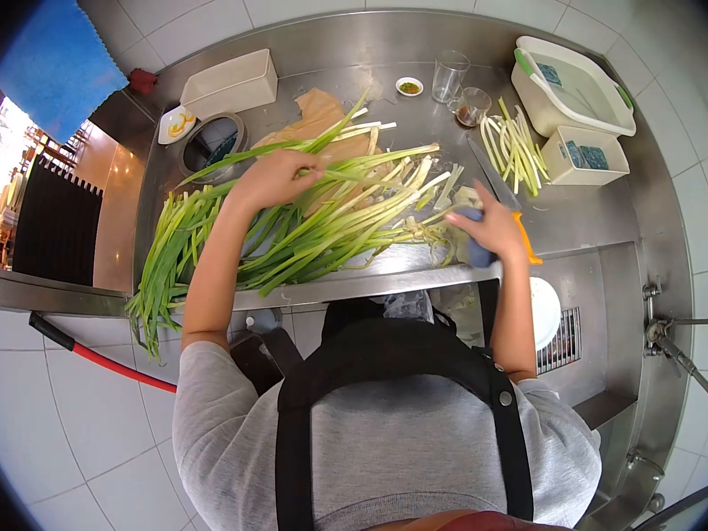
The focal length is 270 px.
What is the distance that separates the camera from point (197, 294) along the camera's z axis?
0.314 m

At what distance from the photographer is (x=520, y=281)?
335 millimetres

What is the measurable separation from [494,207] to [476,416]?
0.969 feet

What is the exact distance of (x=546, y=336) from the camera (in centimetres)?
68.3

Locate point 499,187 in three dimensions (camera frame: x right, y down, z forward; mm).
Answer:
(346, -187, 565)

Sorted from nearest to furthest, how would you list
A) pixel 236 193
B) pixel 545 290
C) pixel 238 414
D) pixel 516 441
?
pixel 516 441, pixel 238 414, pixel 236 193, pixel 545 290

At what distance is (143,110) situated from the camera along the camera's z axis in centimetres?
55.9

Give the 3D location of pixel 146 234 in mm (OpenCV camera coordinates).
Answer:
(-583, -87, 598)

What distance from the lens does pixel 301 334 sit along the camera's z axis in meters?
1.344

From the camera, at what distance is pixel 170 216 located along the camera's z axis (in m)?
0.580

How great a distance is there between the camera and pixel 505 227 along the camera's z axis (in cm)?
34.3

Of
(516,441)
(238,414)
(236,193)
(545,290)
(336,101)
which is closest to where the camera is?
(516,441)

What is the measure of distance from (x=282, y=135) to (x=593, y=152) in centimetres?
87.5

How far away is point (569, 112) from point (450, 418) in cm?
67.4

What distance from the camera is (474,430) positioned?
0.178m

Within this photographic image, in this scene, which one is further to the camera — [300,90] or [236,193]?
[300,90]

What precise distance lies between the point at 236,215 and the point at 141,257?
20.14 inches

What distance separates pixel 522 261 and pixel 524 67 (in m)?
0.519

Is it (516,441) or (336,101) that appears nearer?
(516,441)

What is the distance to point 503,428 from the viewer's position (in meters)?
0.181

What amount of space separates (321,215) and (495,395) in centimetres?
47.1

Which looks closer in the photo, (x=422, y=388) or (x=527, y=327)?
(x=422, y=388)

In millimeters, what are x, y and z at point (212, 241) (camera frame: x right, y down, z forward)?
(-177, -29, 307)
